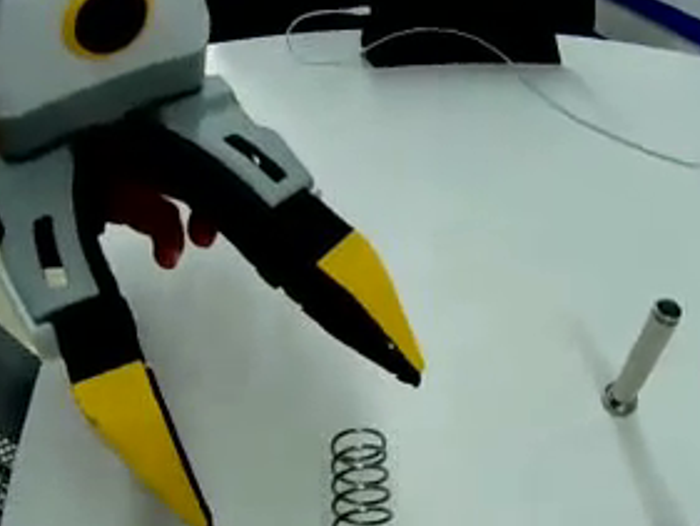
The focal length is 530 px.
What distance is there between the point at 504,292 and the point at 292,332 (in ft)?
0.352

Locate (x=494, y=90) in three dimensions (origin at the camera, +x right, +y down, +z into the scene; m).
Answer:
(0.136, -0.168, 0.475)

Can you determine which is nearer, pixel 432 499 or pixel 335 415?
pixel 432 499

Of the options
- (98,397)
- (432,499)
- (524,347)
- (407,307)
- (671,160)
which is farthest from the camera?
(671,160)

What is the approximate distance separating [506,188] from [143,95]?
0.244 m

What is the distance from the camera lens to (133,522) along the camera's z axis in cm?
16.7

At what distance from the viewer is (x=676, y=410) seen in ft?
0.641

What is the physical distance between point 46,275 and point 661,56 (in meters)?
0.816

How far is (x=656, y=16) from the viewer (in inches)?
106.06

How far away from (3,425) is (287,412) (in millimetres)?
150

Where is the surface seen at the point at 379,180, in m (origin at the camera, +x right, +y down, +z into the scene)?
(0.019, -0.054, 0.343)

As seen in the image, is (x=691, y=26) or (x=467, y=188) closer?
(x=467, y=188)

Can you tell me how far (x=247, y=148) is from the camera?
174 millimetres

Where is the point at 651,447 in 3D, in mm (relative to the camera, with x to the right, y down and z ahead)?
(126, 74, 183)

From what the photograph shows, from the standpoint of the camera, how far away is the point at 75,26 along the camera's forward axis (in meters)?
0.121

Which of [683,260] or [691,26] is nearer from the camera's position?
[683,260]

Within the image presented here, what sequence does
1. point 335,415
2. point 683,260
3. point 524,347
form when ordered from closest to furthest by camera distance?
point 335,415 → point 524,347 → point 683,260

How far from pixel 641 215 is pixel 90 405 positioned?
13.05 inches

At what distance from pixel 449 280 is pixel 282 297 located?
8.5cm

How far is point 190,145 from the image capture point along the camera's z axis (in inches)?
6.59

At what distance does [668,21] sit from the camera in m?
2.580

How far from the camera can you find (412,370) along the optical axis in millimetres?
154

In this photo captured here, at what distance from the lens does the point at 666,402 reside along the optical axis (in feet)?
0.654
